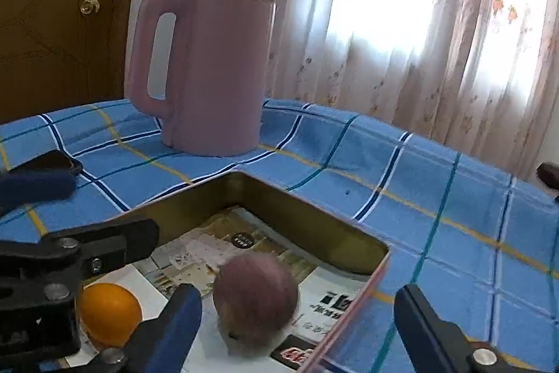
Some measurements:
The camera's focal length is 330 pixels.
Q: In a Ken Burns effect going from the dull purple round fruit at (255, 293) to the orange at (108, 310), does the view drift left or right? Return JSON.
A: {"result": "left"}
Q: If the orange at (108, 310) slid steadily rightward across the picture while the dull purple round fruit at (255, 293) stayed put, would their side-to-side gap shrink at first? Return JSON.
A: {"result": "yes"}
